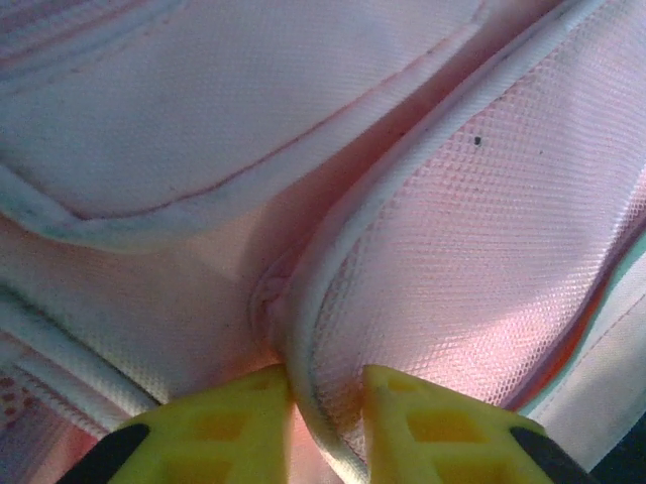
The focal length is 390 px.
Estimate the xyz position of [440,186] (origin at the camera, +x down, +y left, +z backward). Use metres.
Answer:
(-0.012, -0.026, -0.085)

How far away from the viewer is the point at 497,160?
3.55 inches

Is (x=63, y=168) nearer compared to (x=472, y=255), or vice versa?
(x=63, y=168)

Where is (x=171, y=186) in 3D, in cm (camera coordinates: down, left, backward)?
(-0.9, 2.5, -6.4)

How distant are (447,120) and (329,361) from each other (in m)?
0.056

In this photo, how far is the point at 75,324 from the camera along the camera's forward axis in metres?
0.070

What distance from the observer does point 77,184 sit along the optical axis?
0.208ft

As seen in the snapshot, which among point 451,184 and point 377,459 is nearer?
point 377,459

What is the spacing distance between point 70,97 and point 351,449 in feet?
0.284

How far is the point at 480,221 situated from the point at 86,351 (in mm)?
87

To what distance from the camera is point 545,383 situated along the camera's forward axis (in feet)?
0.417

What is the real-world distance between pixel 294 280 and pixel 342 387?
2.5cm

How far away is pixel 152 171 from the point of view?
0.063 meters

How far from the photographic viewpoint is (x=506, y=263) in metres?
0.101

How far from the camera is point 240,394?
0.074 m

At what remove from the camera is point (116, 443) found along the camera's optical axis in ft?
0.192

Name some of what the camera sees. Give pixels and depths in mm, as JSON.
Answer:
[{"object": "bag", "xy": [485, 222], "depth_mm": 93}]
